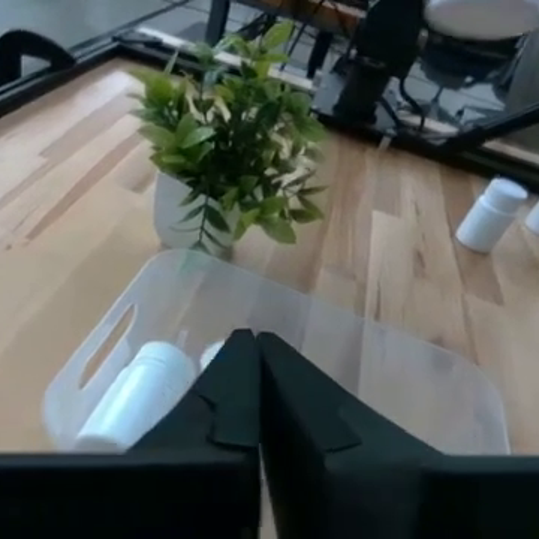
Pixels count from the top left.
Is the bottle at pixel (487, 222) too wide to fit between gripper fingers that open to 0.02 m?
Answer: yes
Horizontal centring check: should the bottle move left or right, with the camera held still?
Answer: left
